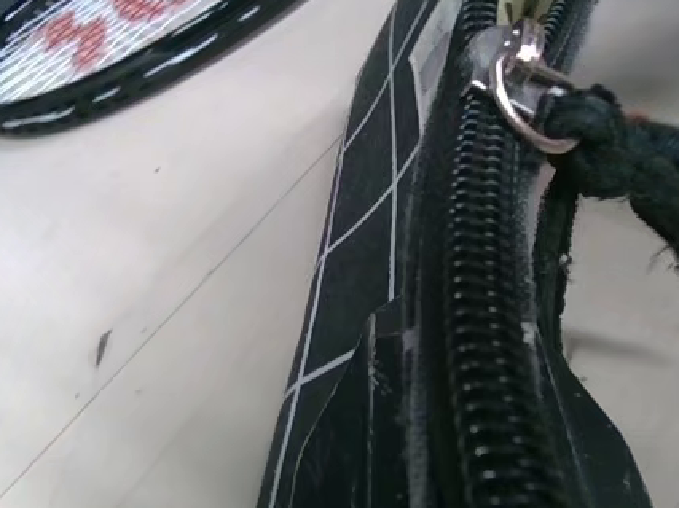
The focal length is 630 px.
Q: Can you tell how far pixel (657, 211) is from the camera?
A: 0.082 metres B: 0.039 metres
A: A
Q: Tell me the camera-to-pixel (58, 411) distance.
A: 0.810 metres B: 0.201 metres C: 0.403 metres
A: B
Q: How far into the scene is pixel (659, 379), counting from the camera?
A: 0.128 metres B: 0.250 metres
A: A
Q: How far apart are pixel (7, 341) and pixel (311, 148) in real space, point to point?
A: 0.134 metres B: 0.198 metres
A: A
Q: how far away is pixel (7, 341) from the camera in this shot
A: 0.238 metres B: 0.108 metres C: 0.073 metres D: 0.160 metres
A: A
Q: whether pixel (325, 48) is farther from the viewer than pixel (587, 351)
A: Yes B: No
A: A
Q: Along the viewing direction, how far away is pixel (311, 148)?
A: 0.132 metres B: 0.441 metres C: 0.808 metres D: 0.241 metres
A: D
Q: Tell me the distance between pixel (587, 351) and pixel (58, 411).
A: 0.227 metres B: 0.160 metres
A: B
